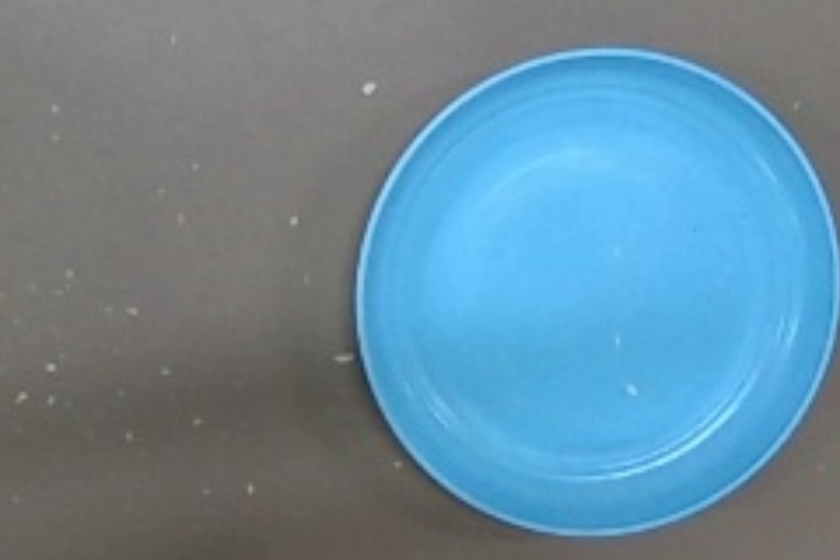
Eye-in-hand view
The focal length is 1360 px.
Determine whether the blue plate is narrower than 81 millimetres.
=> no
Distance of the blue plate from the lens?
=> 561 millimetres
